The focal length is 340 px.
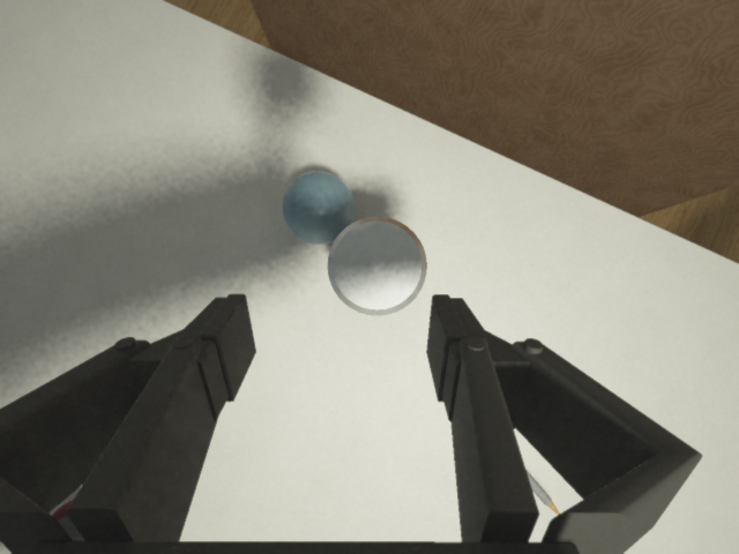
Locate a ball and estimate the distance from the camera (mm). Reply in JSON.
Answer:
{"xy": [318, 207], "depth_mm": 279}

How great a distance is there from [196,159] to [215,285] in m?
0.136

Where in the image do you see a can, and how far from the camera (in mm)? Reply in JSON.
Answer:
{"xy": [377, 266], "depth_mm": 217}

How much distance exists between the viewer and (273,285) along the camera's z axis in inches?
13.47

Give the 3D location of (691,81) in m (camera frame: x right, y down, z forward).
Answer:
(0.508, -0.309, 0.529)

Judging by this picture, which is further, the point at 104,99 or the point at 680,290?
the point at 104,99

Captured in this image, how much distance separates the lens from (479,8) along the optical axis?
1.904 ft

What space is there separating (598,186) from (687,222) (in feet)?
1.680

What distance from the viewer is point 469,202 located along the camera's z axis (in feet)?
1.121

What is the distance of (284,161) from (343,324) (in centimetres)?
18.2

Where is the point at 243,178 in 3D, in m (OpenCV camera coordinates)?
(-0.133, -0.104, 0.352)

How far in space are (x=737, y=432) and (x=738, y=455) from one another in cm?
2.1

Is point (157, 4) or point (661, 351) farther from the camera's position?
point (157, 4)

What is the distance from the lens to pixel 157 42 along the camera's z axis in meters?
0.366

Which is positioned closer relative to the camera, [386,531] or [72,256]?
[386,531]

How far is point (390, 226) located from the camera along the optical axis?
219 mm

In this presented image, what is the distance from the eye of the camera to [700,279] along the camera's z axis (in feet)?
1.077

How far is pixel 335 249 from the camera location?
0.219 meters

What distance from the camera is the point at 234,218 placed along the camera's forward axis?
0.349 m
